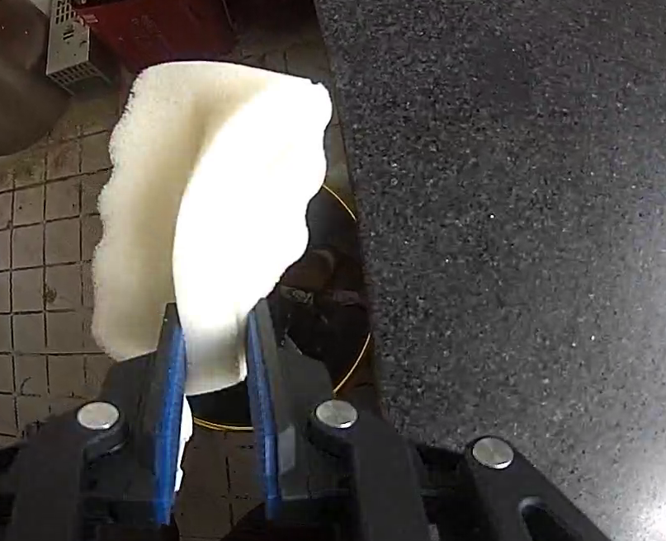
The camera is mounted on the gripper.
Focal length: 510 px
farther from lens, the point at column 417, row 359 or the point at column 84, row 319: the point at column 84, row 319
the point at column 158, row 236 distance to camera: 12 cm
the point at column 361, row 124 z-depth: 17 cm
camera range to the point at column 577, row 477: 15 cm
